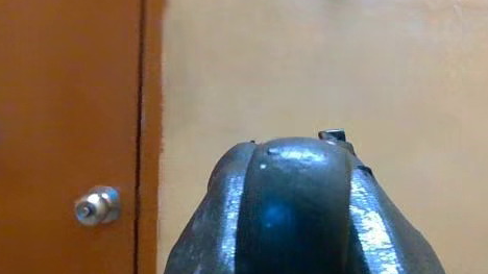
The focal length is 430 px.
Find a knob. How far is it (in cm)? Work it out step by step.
Position in the image: (95, 206)
Edge pixels: (75, 206), (119, 206)
Size in the image = 119 − 75 = 44 px
Real size ≈ 6.6 cm
Distance = focal length × real size / size in the image = 430 × 6.6 / 44 = 64.5 cm
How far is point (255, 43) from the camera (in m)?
0.630
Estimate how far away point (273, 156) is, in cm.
6.4
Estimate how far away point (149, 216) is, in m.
0.667
